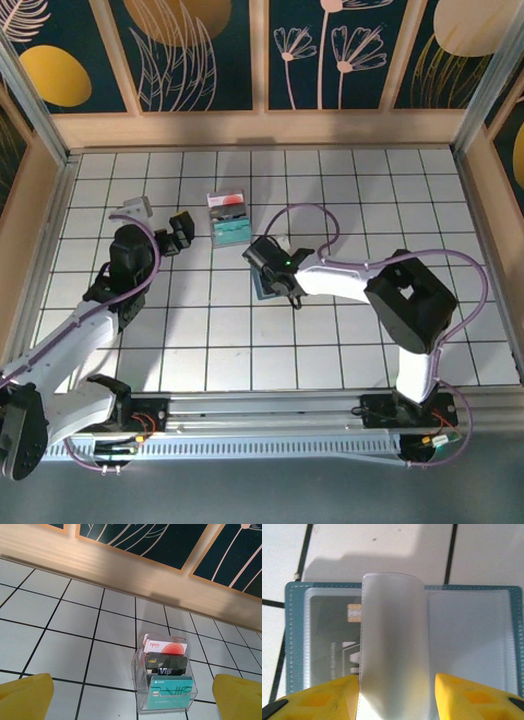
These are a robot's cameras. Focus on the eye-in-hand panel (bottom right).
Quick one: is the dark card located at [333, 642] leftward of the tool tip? Yes
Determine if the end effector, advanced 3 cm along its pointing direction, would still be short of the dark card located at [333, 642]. No
